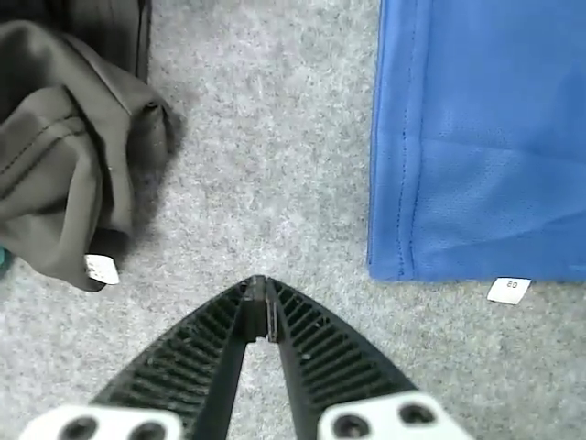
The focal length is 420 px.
Measured end to end, the small white tag located at column 507, row 291 is approximately 1.6 cm.
The distance from the cloth located at column 479, row 156 to the small white tag located at column 507, row 291 is 6.3 cm.
In reality, the small white tag located at column 507, row 291 is 1.1 cm wide.
Out of the dark garment located at column 80, row 119 and the small white tag located at column 507, row 291, the one further from the camera is the small white tag.
